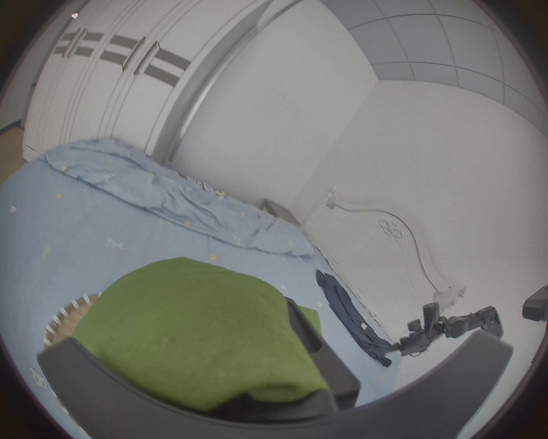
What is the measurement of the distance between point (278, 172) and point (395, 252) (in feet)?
4.720

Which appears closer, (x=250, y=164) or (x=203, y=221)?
(x=203, y=221)

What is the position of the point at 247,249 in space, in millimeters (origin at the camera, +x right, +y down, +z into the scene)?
(-123, 144, 695)

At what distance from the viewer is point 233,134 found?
52.47 inches

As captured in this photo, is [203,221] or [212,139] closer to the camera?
[203,221]

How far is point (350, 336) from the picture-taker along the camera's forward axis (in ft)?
1.728

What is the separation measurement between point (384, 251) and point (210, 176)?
1.733 m

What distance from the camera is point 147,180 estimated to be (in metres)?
0.479

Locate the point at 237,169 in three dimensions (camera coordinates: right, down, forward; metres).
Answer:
(-0.391, -0.545, 1.540)

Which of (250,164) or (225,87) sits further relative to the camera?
(250,164)

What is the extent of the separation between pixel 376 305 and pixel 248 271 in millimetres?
974

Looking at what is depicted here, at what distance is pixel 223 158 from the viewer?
1424mm

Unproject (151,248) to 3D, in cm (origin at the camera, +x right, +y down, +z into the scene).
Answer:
(-36.5, 8.6, 36.0)

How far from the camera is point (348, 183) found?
1.403 meters

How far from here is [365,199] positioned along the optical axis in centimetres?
119.7

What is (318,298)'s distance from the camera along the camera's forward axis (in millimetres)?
678

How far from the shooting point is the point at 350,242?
45.94 inches

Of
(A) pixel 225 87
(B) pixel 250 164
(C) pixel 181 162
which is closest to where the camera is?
(A) pixel 225 87

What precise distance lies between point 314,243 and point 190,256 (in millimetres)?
1232

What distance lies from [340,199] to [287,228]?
69.4 cm

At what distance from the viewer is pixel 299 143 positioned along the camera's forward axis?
163.8 centimetres

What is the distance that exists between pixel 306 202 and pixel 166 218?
1.578 metres

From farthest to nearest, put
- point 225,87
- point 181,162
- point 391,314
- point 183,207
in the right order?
point 181,162 → point 225,87 → point 391,314 → point 183,207
